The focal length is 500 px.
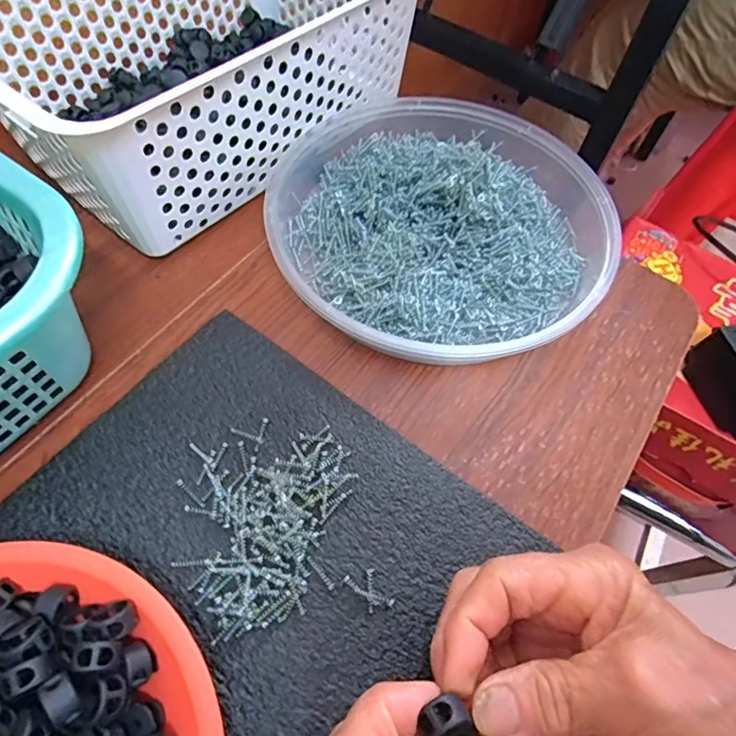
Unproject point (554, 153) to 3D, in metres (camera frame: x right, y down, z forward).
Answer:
(0.141, -0.162, 0.375)

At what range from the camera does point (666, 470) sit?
1.455 feet

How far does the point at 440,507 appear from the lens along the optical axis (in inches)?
10.44

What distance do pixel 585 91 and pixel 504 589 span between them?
0.522 meters

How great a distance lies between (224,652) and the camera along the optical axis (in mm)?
228

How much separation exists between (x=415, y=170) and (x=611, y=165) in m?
1.022

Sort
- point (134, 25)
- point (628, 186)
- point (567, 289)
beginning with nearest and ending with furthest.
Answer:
point (567, 289), point (134, 25), point (628, 186)

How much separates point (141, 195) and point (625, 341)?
32.9 cm

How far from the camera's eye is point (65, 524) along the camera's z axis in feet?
0.830

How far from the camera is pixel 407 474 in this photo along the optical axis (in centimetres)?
27.4

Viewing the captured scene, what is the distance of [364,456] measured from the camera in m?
0.277

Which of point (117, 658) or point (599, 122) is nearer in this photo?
point (117, 658)

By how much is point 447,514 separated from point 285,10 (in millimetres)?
486

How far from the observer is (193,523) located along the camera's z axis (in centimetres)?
25.5

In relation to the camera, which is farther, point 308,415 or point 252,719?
point 308,415

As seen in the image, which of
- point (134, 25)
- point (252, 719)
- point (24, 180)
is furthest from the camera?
point (134, 25)

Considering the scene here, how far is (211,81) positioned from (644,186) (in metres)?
1.216

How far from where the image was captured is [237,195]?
36.1cm

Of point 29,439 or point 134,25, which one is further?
point 134,25

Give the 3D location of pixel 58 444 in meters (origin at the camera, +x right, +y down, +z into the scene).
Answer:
(-0.177, 0.044, 0.284)

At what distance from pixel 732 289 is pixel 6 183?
0.567m

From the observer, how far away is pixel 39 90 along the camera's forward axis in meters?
0.383

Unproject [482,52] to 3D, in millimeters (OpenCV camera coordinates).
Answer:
(127, -348, 547)
